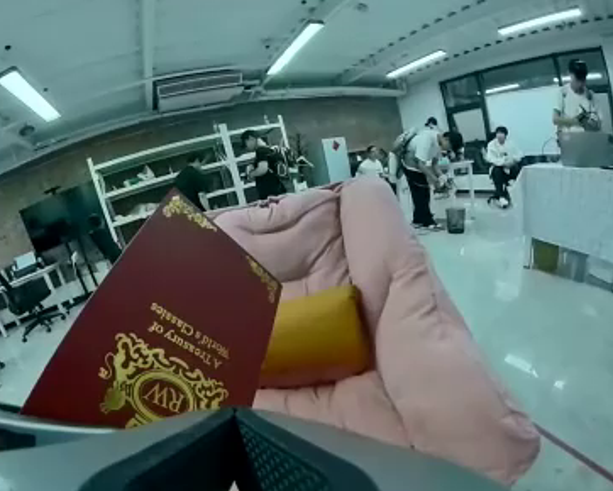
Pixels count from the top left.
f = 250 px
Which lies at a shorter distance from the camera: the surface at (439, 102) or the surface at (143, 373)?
surface at (143, 373)
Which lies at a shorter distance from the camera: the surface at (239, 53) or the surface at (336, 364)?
surface at (336, 364)
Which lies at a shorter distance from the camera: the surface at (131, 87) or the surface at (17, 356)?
surface at (17, 356)
